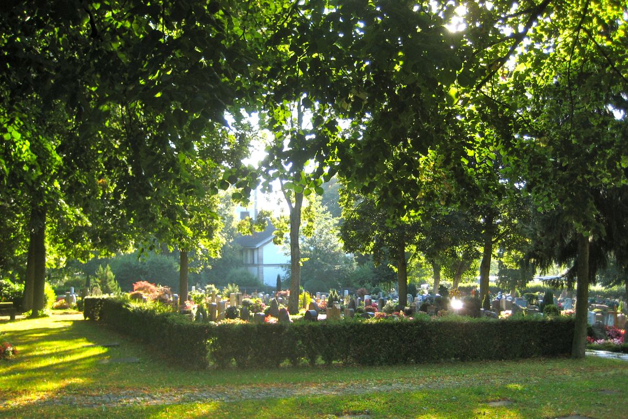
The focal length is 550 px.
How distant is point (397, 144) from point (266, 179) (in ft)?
6.15

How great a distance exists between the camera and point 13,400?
31.1ft

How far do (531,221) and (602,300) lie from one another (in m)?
27.2

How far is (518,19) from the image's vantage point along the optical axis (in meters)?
10.3

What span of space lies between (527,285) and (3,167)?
53.7 metres

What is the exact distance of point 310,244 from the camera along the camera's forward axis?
170ft

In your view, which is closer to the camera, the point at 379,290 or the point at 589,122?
the point at 589,122

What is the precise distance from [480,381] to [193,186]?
7648mm

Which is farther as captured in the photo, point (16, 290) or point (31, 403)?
point (16, 290)

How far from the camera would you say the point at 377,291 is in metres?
44.8

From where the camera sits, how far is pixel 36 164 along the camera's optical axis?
1280 cm

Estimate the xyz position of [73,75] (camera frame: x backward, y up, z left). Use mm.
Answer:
(-6258, 1520, 2733)

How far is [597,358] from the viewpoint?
1672 centimetres

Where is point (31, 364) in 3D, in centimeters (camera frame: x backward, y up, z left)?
(-1361, -384, 699)

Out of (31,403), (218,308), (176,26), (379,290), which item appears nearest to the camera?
(176,26)

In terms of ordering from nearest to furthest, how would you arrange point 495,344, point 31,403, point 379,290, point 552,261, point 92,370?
point 31,403
point 92,370
point 495,344
point 552,261
point 379,290

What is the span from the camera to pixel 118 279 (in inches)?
2029

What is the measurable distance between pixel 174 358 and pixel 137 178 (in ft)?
23.9

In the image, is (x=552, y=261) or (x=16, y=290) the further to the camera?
(x=16, y=290)

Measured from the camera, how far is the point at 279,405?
913cm

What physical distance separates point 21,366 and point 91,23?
10.5 metres

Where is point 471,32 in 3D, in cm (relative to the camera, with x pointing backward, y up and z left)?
(-802, 258, -229)

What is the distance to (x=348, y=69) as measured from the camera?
723 cm
